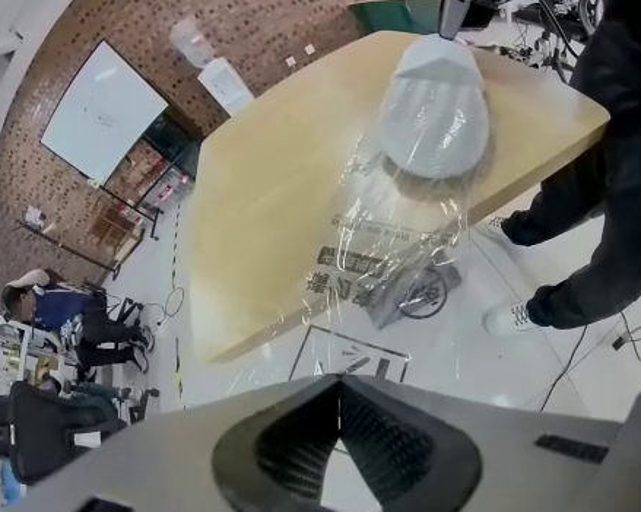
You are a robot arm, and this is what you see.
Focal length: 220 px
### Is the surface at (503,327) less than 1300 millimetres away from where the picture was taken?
Yes

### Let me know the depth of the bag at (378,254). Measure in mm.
~186 millimetres

